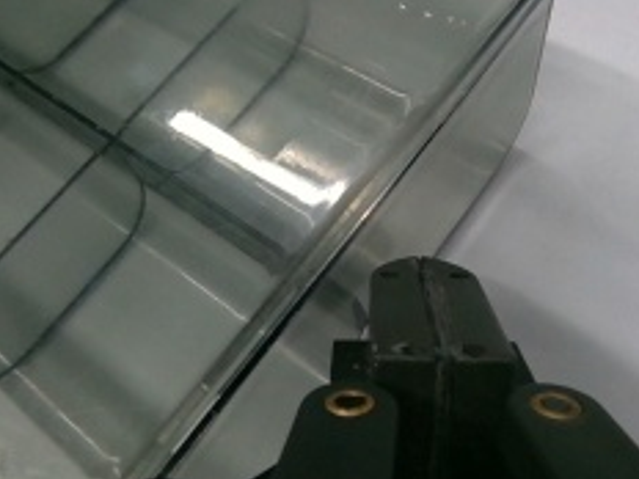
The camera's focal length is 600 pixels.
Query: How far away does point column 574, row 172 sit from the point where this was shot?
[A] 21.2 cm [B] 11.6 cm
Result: [A]
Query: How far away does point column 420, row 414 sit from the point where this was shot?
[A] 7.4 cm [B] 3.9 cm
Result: [A]
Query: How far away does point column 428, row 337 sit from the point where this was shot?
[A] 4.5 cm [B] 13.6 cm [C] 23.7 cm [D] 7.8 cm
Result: [D]
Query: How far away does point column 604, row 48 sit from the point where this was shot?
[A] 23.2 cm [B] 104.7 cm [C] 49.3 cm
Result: [A]
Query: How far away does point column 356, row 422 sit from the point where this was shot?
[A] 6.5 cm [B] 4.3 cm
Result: [A]
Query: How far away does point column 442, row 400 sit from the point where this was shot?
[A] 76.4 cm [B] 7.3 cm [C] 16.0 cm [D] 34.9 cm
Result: [B]
